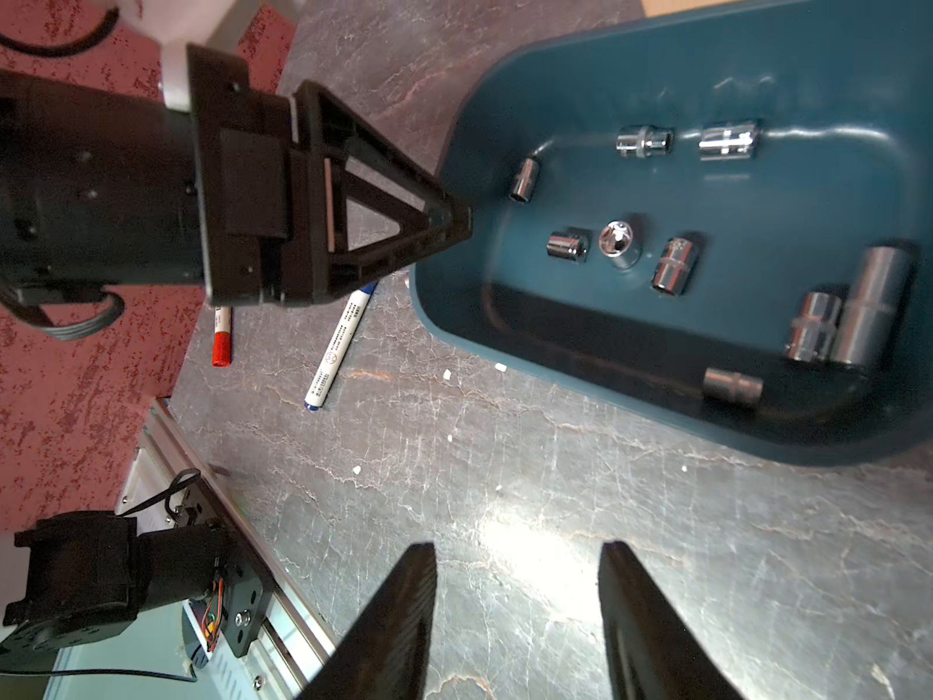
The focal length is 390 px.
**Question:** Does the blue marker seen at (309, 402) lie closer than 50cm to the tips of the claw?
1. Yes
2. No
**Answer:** 1.

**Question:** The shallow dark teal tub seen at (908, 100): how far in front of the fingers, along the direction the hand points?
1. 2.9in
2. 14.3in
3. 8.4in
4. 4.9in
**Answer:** 4.

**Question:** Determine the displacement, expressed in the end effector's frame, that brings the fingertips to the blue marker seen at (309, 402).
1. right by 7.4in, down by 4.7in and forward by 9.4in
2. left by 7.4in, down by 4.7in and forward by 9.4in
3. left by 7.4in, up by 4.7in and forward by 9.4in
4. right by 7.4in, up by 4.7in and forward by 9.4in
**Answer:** 2.

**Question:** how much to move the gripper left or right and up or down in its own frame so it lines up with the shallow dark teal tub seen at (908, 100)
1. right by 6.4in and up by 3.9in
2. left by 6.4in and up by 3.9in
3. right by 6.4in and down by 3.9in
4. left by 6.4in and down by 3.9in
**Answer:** 1.

